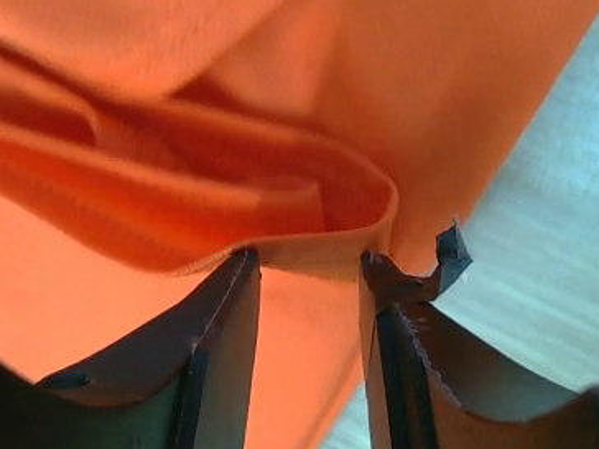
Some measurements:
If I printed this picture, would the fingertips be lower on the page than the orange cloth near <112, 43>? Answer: Yes.
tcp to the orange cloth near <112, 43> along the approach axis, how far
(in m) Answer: 0.026 m.
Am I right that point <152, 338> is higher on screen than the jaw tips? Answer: No.
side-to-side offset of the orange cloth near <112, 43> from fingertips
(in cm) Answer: Left: 4.0 cm.
